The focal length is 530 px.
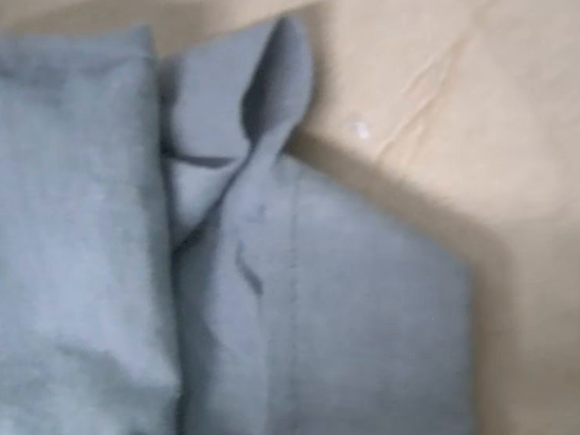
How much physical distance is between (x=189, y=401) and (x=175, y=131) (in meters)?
0.060

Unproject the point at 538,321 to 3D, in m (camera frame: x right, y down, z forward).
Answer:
(0.044, 0.018, 0.095)

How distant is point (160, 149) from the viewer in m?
0.127

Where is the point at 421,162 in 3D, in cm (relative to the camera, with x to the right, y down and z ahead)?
(2.6, -1.0, 11.2)

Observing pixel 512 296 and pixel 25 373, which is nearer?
pixel 512 296

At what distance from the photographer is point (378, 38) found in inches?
4.85

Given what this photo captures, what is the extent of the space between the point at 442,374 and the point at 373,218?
30 mm

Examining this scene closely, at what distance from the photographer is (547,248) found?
0.316ft

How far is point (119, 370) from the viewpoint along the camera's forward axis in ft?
0.377

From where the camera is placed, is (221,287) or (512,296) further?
(221,287)

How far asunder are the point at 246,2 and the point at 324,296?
8.0cm

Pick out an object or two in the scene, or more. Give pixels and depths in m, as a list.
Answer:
- folded strip [337,369]: 0.100 m

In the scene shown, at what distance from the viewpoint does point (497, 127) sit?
0.345 ft

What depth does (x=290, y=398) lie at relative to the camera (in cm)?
10.2

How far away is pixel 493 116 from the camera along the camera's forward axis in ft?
0.348

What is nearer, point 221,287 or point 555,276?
point 555,276

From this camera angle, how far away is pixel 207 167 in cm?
12.3

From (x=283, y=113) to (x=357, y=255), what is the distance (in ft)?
0.120
